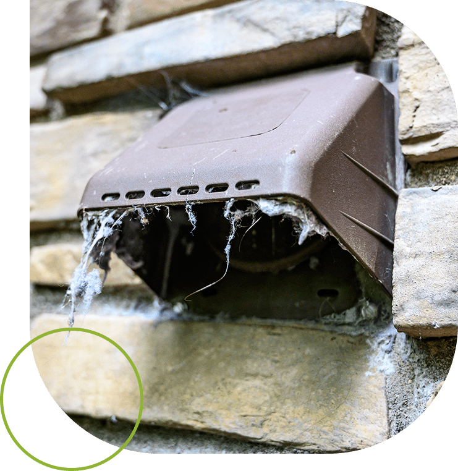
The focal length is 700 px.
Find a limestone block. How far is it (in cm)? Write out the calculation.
Pixel: (221, 378)
Edge pixels: (36, 356), (384, 400)
Apparent span = √((384 - 36)² + (400 - 356)²) = 351 px
Actual span ≈ 21.3 cm
Depth = focal length × actual span / apparent span = 700 × 21.3 / 351 = 42.5 cm
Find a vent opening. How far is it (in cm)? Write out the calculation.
Pixel: (250, 263)
Edge pixels: (118, 240), (358, 287)
Apparent span = √((358 - 118)² + (287 - 240)²) = 245 px
Actual span ≈ 15.1 cm
Depth = focal length × actual span / apparent span = 700 × 15.1 / 245 = 43.1 cm
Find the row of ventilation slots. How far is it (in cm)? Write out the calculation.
Pixel: (182, 191)
Edge pixels: (102, 198), (258, 183)
Apparent span = √((258 - 102)² + (198 - 183)²) = 157 px
Actual span ≈ 7.9 cm
Depth = focal length × actual span / apparent span = 700 × 7.9 / 157 = 35.2 cm
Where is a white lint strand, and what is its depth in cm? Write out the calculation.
Pixel: (81, 274)
Edge pixels: (67, 335), (107, 209)
Apparent span = √((107 - 67)² + (335 - 209)²) = 132 px
Actual span ≈ 7.4 cm
Depth = focal length × actual span / apparent span = 700 × 7.4 / 132 = 39.2 cm
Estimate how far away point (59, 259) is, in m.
0.499
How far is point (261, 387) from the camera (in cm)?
41.5
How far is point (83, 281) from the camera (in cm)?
40.0
